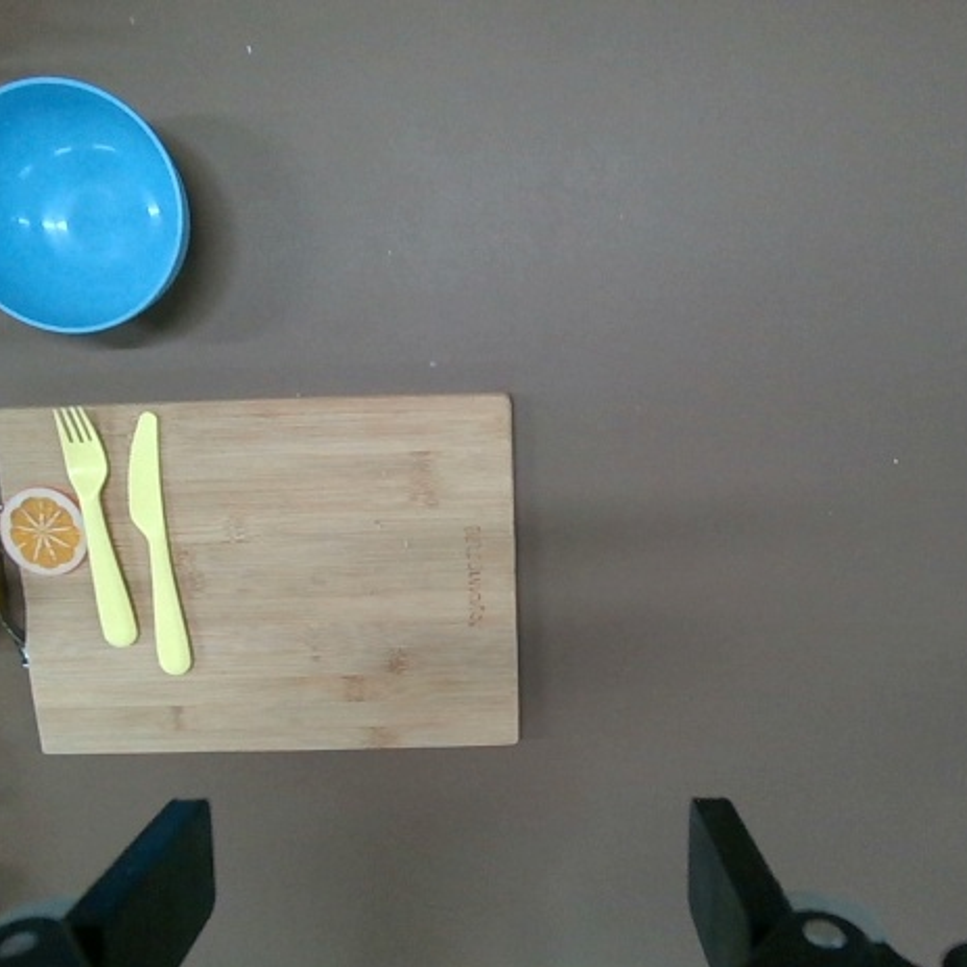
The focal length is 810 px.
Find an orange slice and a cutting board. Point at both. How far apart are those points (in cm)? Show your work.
Orange slice: pixel (44, 541), depth ~ 52.4 cm
Cutting board: pixel (341, 527), depth ~ 52.7 cm
Difference in the image plane ~ 19.4 cm
Depth difference = 52.7 - 52.4 = 0.3 cm
Total distance = sqrt(difference in the image plane**2 + depth difference**2) = sqrt(19.4**2 + 0.3**2) = 19.4 cm
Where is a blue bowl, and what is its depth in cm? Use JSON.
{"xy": [63, 197], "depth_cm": 48.4}
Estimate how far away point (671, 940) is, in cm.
60.2
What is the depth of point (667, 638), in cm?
55.5
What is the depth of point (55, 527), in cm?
52.2
